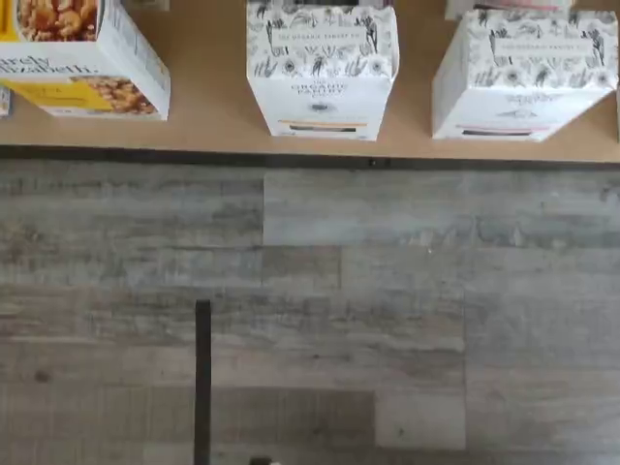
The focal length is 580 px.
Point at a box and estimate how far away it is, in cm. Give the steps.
Location: (324, 62)
Edges: (247, 70), (397, 70)
Size in pixels = 397 − 247 = 150 px
Real size ≈ 12.3 cm
Depth = focal length × real size / size in pixels = 580 × 12.3 / 150 = 47.6 cm
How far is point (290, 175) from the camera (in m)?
0.730
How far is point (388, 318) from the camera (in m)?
0.707
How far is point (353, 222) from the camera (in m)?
0.721
